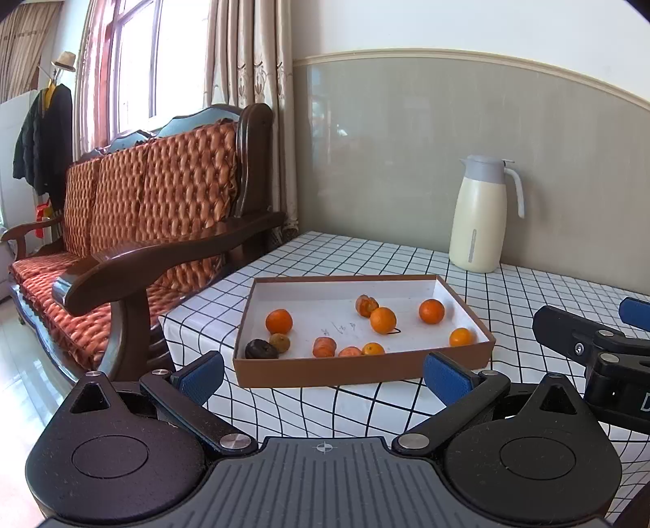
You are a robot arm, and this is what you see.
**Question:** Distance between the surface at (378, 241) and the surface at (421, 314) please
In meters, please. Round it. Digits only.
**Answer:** 0.46

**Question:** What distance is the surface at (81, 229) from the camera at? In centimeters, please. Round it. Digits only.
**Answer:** 124

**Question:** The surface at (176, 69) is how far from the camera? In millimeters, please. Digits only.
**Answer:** 1087

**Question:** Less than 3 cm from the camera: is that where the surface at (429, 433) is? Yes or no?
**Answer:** No.

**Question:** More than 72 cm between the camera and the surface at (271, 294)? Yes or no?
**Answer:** No.

